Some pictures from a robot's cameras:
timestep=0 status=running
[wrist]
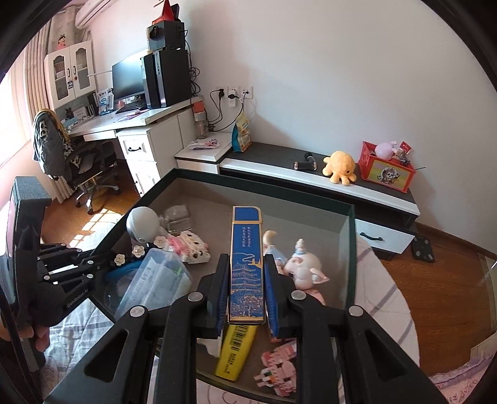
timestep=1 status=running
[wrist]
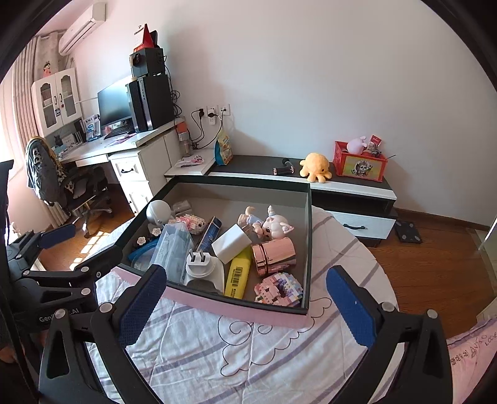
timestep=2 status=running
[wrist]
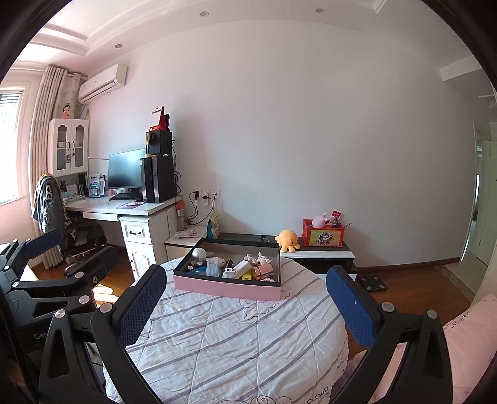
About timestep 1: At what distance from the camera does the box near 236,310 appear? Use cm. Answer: 19.1 centimetres
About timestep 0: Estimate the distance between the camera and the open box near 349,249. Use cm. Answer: 19.1 centimetres
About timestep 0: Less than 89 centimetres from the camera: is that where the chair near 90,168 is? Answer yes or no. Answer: No
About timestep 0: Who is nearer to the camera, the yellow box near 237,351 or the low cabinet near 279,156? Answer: The yellow box
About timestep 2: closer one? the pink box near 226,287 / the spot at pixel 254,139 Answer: The pink box near 226,287
